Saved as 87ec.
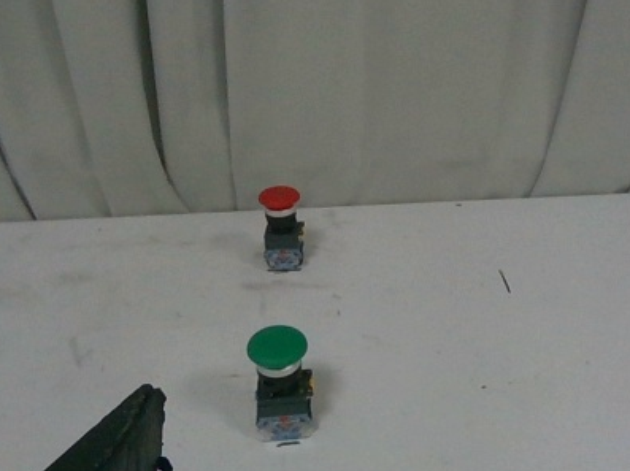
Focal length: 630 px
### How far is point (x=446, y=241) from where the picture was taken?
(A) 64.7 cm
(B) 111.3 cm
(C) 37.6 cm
(A) 64.7 cm

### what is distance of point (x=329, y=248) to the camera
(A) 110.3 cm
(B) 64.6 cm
(B) 64.6 cm

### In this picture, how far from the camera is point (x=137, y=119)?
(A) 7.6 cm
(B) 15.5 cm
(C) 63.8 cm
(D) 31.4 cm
(C) 63.8 cm

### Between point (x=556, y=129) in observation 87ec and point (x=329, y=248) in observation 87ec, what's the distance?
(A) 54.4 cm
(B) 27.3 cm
(B) 27.3 cm

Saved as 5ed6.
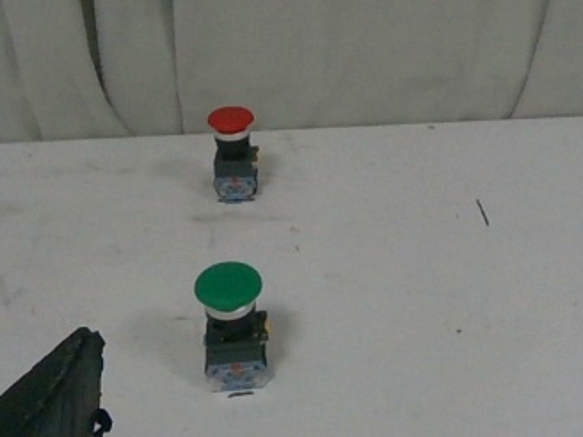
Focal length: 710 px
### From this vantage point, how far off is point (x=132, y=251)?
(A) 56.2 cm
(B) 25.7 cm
(A) 56.2 cm

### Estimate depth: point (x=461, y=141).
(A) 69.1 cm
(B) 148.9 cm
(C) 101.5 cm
(A) 69.1 cm

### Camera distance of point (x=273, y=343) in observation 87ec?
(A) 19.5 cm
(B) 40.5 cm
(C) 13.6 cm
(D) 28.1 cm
(B) 40.5 cm

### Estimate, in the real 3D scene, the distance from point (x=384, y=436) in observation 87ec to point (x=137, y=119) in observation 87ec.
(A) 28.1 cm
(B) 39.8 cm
(B) 39.8 cm

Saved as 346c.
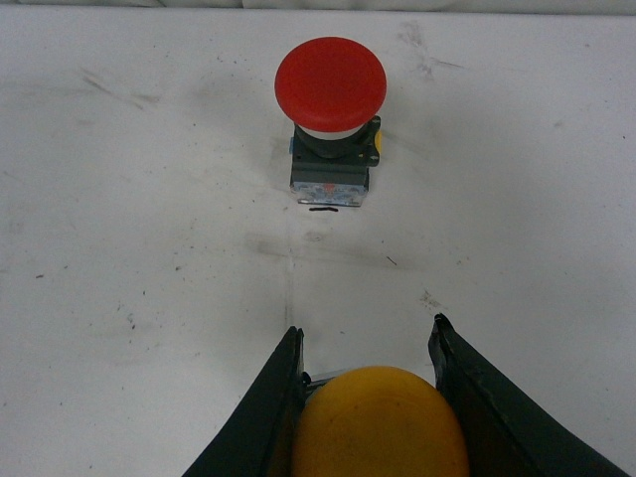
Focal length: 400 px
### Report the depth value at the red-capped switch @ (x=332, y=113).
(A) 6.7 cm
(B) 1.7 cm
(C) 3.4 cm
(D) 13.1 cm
(D) 13.1 cm

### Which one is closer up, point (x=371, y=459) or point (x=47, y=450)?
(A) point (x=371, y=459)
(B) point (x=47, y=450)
(A) point (x=371, y=459)

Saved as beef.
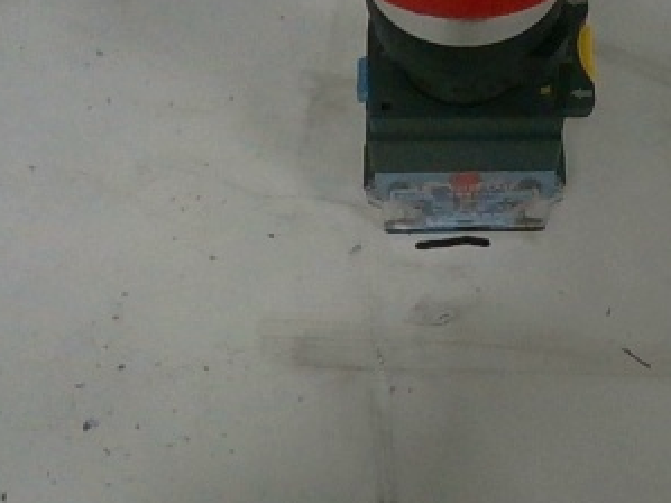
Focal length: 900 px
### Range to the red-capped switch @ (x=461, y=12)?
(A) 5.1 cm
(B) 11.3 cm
(B) 11.3 cm

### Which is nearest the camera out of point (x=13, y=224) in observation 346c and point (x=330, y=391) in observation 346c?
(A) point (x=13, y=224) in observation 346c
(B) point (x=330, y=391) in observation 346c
(B) point (x=330, y=391) in observation 346c

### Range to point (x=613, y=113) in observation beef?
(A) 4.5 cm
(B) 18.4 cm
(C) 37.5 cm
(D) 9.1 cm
(B) 18.4 cm

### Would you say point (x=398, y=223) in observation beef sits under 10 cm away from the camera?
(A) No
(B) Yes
(A) No

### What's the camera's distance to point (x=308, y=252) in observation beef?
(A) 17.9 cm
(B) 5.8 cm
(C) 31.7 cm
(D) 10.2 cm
(A) 17.9 cm

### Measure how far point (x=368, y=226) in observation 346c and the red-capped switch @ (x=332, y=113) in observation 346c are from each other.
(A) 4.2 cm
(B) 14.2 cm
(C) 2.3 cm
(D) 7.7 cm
(D) 7.7 cm

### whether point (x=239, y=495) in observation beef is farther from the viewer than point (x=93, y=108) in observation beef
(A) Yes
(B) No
(B) No

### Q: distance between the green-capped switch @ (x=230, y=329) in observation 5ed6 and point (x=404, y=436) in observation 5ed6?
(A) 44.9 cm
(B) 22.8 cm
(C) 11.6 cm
(C) 11.6 cm

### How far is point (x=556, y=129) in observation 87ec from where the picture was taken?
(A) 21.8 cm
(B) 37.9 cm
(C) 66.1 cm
(C) 66.1 cm

